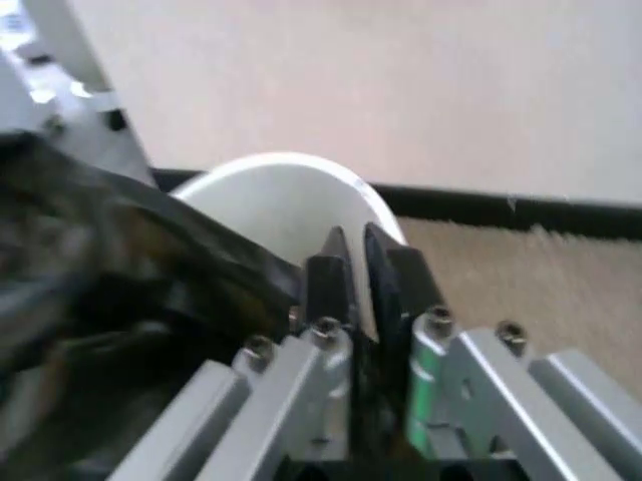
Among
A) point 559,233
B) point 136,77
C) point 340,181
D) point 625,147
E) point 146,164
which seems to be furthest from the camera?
point 146,164

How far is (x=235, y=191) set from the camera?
33.4 cm

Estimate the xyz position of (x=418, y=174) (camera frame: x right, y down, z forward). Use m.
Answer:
(0.174, -0.088, 0.565)

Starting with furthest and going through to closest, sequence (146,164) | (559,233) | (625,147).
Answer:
(146,164)
(559,233)
(625,147)

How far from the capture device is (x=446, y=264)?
0.55 metres

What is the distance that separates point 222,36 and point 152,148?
1.115 ft

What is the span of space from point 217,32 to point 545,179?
54.8 cm

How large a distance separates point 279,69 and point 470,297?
0.41m

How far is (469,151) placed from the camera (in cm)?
50.6

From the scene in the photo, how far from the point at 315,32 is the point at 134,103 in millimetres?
452

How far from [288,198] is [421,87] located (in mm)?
270

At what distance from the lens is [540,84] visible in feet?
1.37

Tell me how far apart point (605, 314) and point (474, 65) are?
1.035 feet

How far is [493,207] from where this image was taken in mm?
544

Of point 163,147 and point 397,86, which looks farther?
point 163,147

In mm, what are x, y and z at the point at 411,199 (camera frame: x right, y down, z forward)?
(170, -58, 595)

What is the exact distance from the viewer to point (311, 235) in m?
0.34

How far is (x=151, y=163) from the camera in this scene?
80.3 centimetres

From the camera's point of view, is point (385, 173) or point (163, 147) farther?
point (163, 147)

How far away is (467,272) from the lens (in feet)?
1.74

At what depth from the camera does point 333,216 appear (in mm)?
304

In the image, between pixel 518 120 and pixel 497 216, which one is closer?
pixel 518 120

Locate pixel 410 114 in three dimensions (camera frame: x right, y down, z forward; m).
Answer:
(0.143, -0.149, 0.505)
